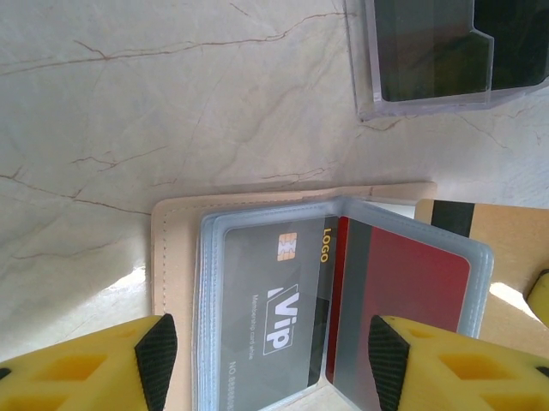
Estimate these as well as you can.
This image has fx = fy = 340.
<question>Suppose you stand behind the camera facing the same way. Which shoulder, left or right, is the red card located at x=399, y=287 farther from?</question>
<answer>Left</answer>
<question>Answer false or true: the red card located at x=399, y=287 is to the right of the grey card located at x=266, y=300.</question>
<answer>True</answer>
